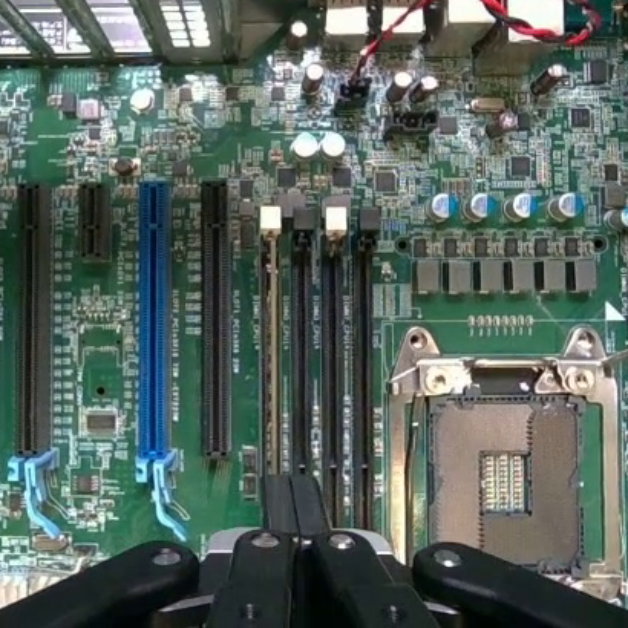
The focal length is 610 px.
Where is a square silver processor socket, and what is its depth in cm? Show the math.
Location: (507, 475)
Edges: (392, 458), (621, 458)
Apparent size = 621 − 392 = 229 px
Physical size ≈ 7.7 cm
Depth = focal length × physical size ÷ apparent size = 610 × 7.7 ÷ 229 = 20.5 cm
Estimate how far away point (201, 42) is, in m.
0.193
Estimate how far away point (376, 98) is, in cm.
20.8
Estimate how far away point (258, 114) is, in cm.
20.9
